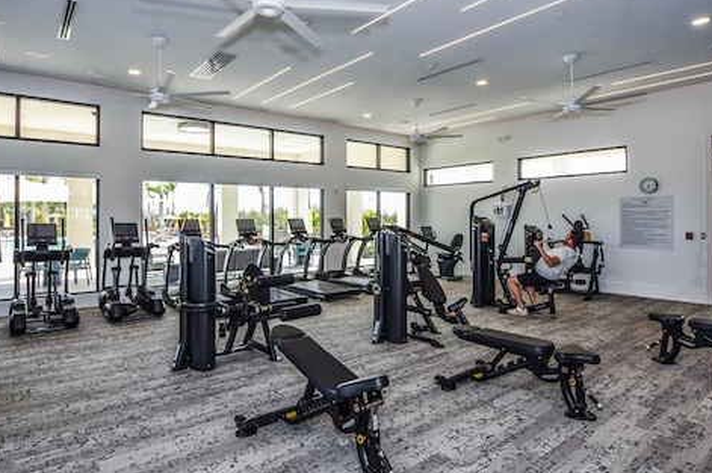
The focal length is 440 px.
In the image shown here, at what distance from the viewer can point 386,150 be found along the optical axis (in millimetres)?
11594

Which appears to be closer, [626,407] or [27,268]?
[626,407]

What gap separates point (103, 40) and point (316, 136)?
5.23 m

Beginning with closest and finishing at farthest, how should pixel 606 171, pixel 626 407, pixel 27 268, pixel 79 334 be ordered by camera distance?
pixel 626 407, pixel 79 334, pixel 27 268, pixel 606 171

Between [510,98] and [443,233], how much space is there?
4.20m

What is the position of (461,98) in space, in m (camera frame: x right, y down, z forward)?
(1.96, -2.56, 8.10)

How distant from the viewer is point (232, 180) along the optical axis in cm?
874

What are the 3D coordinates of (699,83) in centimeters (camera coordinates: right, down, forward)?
(565, -253, 729)

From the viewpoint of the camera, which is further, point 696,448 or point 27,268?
point 27,268

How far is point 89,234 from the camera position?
7.35 meters

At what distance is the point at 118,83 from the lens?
697 centimetres

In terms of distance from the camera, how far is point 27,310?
5.99 metres

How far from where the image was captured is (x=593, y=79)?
7020 mm

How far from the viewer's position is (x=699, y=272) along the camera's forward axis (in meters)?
7.45

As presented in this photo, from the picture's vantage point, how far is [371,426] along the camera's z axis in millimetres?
2502

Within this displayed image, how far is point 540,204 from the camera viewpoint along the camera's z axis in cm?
948

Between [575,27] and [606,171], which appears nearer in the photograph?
[575,27]

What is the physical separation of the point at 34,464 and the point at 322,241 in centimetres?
622

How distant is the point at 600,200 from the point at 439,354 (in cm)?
572

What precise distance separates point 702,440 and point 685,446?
182 millimetres

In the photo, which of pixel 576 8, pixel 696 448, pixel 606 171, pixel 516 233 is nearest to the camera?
pixel 696 448

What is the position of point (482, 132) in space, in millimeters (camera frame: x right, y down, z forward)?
(3026, -2507, 10483)

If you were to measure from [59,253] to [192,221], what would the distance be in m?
1.89
